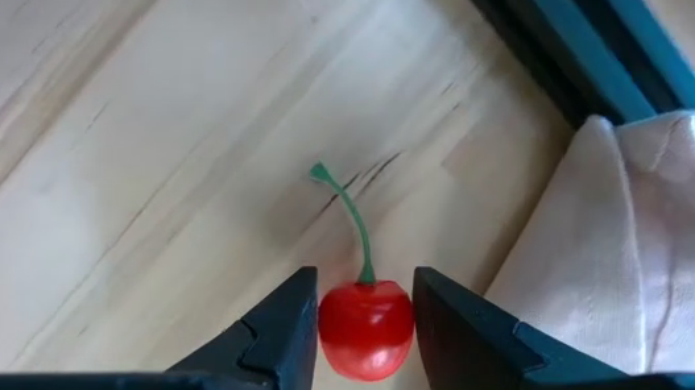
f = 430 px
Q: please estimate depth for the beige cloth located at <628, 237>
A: 9.5 cm.
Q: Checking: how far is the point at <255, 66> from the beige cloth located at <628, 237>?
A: 9.5 cm.
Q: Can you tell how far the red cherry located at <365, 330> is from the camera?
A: 9.6 cm.
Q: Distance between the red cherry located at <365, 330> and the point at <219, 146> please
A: 5.8 cm.
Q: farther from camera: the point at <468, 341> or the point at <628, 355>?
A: The point at <628, 355>.
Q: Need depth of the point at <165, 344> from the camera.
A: 11.5 cm.
